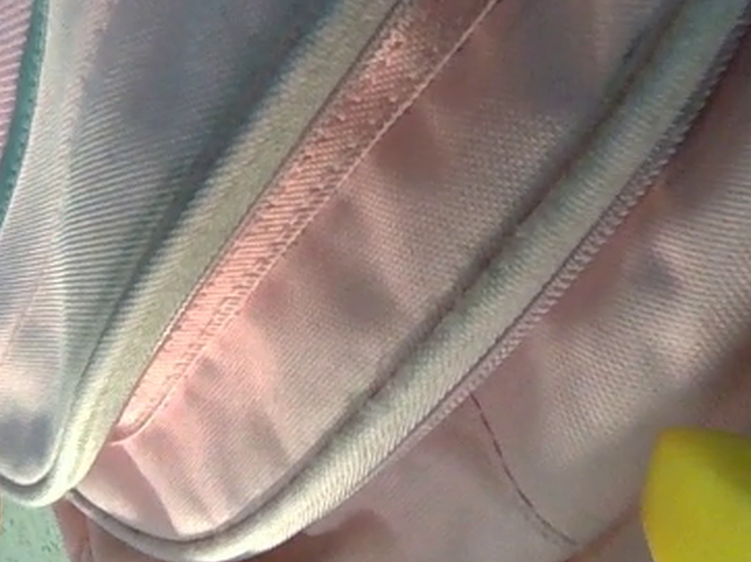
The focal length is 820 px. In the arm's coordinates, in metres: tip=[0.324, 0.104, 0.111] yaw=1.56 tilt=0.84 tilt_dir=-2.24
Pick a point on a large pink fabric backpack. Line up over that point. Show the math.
Large pink fabric backpack: pixel (401, 88)
Going straight down, the gripper lands at: (478, 404)
Error right in the picture ≈ -0.001 m
Error up in the picture ≈ 0.045 m
Picture right, in the arm's axes = (cos(yaw), sin(yaw)) = (cos(1.56), sin(1.56)) = (0.011, 1.000)
Picture up, in the arm's axes = (-sin(yaw), cos(yaw)) = (-1.000, 0.011)
Move = error right × picture right + error up × picture up = -0.001 × (0.011, 1.000) + 0.045 × (-1.000, 0.011) = (-0.045, -0.001) m
New position = tip + move = (0.324, 0.104) + (-0.045, -0.001) = (0.279, 0.103) m
Length of the move = √((-0.045)² + (-0.001)²) = 0.045 m
Lined up already (within 0.02 m)? 0.045 ≥ 0.02, so no
